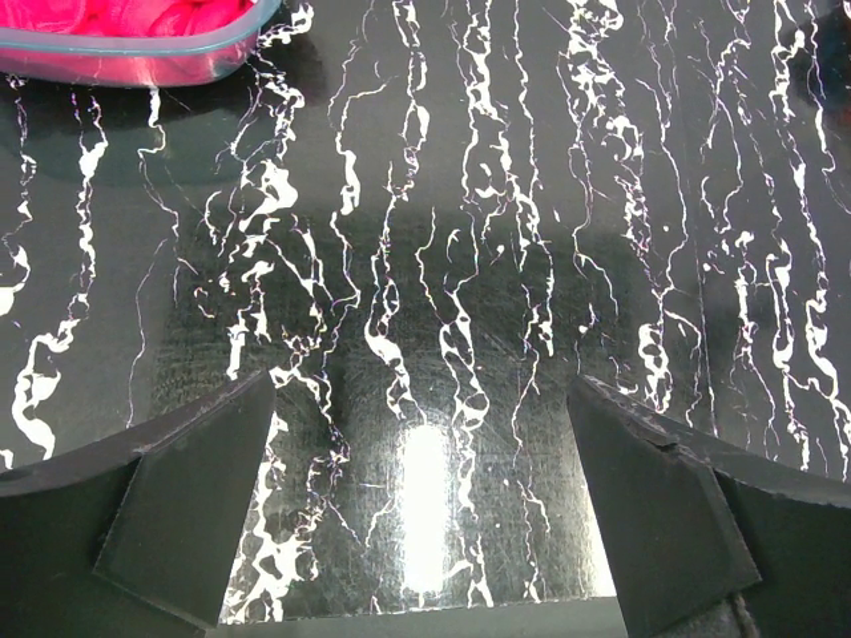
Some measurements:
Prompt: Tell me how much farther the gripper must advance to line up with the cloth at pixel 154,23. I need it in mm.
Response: 306 mm

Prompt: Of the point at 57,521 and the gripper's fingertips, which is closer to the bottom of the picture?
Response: the point at 57,521

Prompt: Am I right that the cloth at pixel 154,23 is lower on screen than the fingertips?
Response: no

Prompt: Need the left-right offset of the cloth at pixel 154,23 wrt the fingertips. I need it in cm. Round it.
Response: left 19 cm

